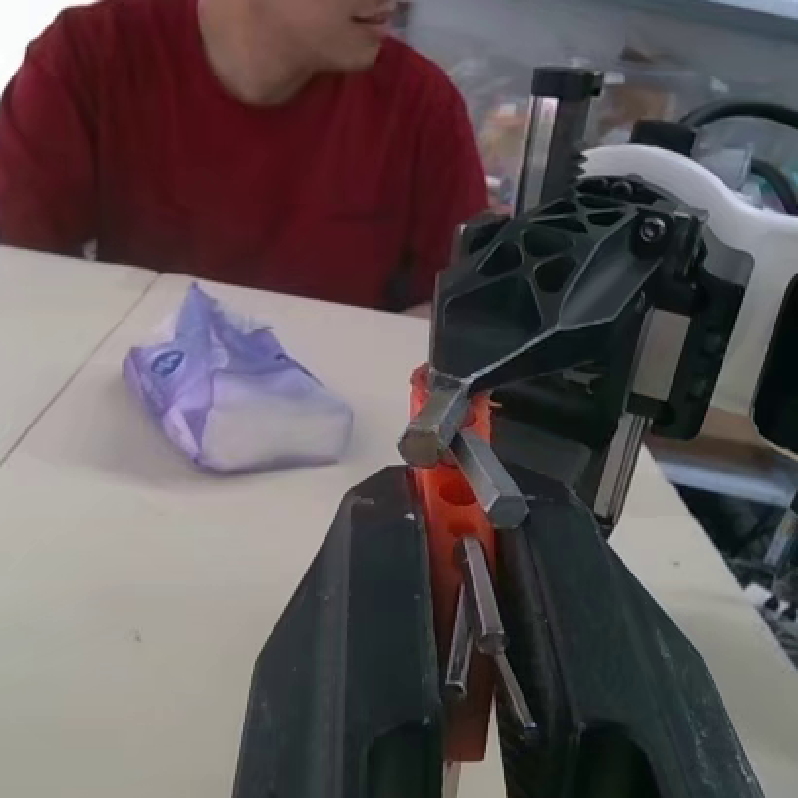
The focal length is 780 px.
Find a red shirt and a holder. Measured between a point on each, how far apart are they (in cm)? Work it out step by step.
Red shirt: pixel (236, 130), depth ≈ 78.3 cm
Holder: pixel (436, 542), depth ≈ 7.8 cm
Gap across the image ≈ 34.4 cm
Depth gap = 78.3 − 7.8 = 70.5 cm
Straight-line distance = √(gap across the image² + depth gap²) = √(34.4² + 70.5²) = 78.4 cm
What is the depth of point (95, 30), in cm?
74.9
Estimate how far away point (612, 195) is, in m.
0.162
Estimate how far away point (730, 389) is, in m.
0.171
